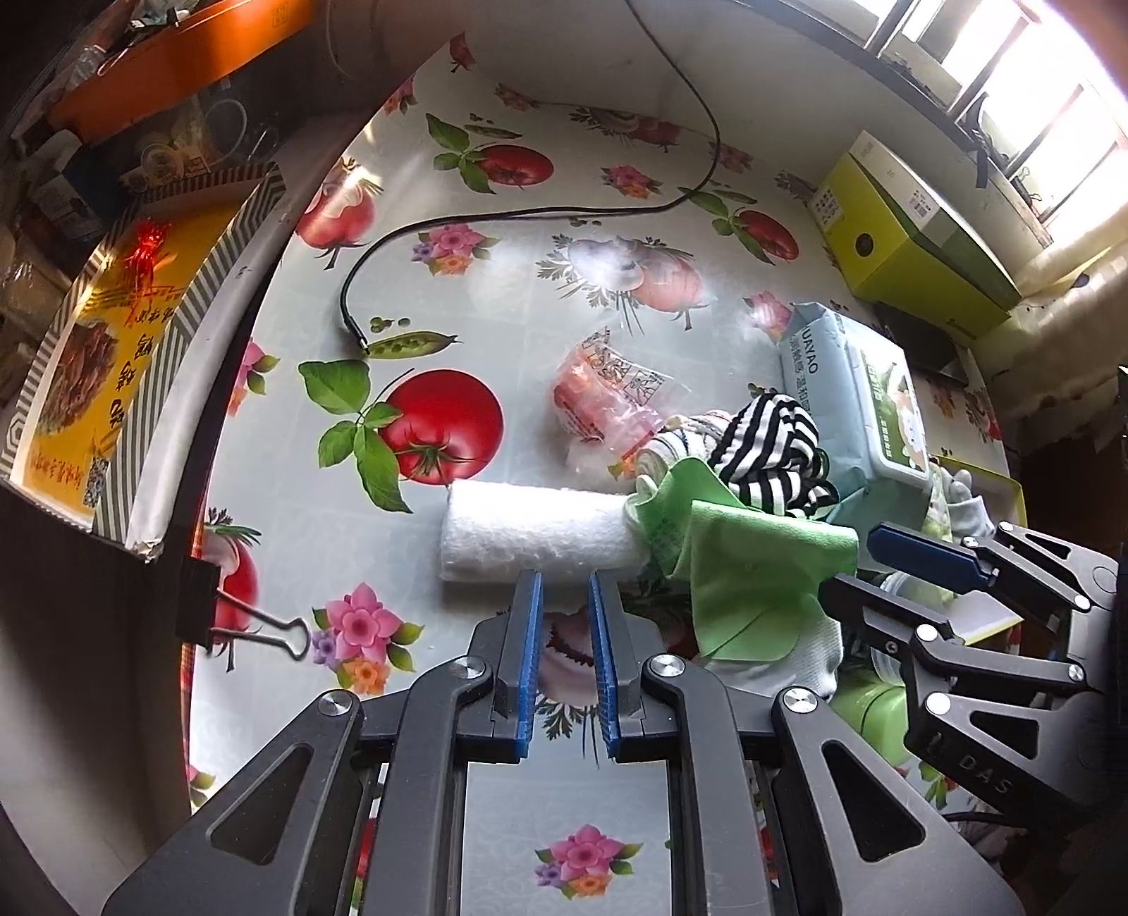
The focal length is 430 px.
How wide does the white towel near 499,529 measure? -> 1.6 inches
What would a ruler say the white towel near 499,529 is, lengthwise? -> 3.7 inches
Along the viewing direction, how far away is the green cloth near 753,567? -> 7.2 inches
